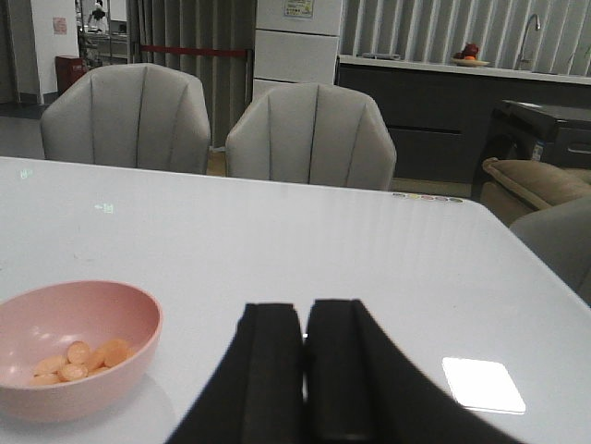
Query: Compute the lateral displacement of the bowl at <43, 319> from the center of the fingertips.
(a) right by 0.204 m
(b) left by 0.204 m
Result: (b)
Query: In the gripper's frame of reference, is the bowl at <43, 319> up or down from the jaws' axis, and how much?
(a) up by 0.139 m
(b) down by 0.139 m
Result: (b)
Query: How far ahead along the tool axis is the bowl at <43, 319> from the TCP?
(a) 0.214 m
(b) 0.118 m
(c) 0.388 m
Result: (a)
